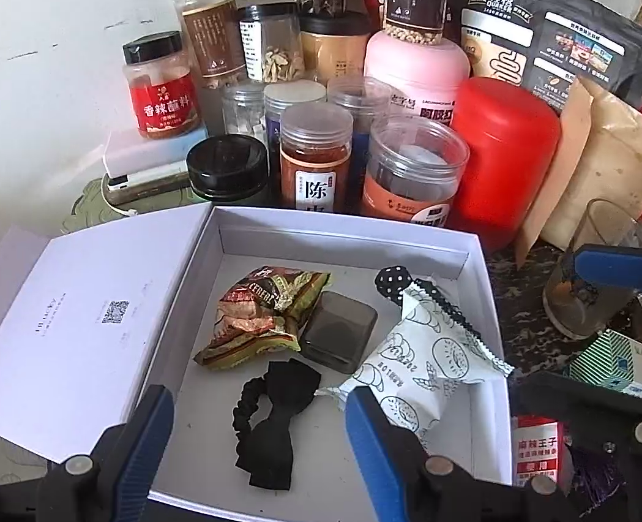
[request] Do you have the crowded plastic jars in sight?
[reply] yes
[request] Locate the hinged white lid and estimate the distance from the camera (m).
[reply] column 63, row 336, 0.23m
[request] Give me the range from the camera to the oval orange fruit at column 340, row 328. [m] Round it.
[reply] not in view
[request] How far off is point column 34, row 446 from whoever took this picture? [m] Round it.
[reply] 0.17m
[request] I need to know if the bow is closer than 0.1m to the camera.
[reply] no
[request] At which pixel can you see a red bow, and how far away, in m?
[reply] red bow not found
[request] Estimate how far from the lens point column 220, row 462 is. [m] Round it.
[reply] 0.22m
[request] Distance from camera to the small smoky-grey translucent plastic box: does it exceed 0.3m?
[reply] no
